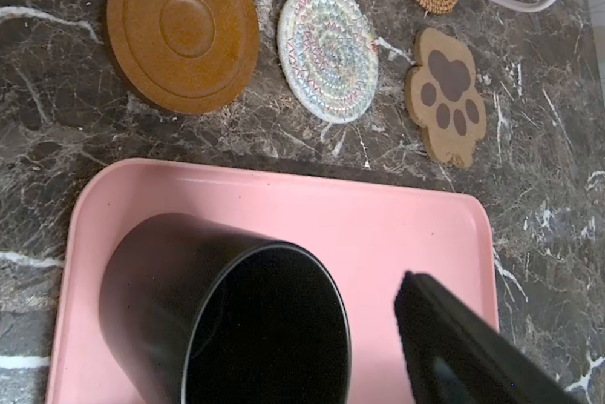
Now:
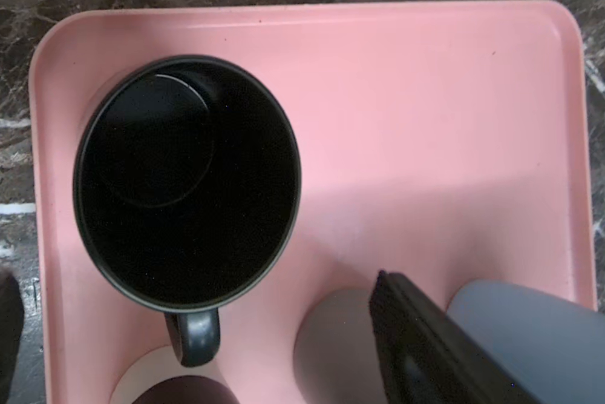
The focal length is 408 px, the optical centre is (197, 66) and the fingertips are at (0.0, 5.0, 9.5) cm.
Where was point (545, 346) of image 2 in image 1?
out of view
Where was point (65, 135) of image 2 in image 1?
[88, 279]
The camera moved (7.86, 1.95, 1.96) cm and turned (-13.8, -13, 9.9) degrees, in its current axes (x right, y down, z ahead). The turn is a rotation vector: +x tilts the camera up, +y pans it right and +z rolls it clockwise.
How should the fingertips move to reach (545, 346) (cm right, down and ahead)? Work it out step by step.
Same point in image 1: out of view, so can't triangulate
Depth ≈ 21.8 cm
Right of the camera ≈ 18.7 cm
Down from the camera ≈ 14.0 cm
From the fingertips = (right, down, depth) - fingertips = (18.7, 14.0, 21.8) - (0.0, 5.0, 9.5) = (18.7, 9.0, 12.3) cm
Is that point where the fingertips would close? no
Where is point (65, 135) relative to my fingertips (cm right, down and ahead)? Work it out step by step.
Same point in image 1: (88, 279)
Lens distortion: small
Corrected for the turn = (88, 279) rotated by (13.8, 13, -9.9) degrees = (214, 169)
Disparity in x = 214 - 65 = 149 px
Pixels from centre = 214 - 197 = 17 px
Depth = (focal length × move right - pixels from centre × move ahead) / disparity = (408 × 7.86 - 17 × 1.96) / 149 = (3206.88 - 33.32) / 149 = 3173.56 / 149 = 21.3 cm
Right of the camera ≈ -6.9 cm
Down from the camera ≈ 3.3 cm
From the fingertips = (right, down, depth) - fingertips = (-6.9, 3.3, 21.3) - (0.0, 5.0, 9.5) = (-6.9, -1.7, 11.8) cm
Is that point where the fingertips would close? no
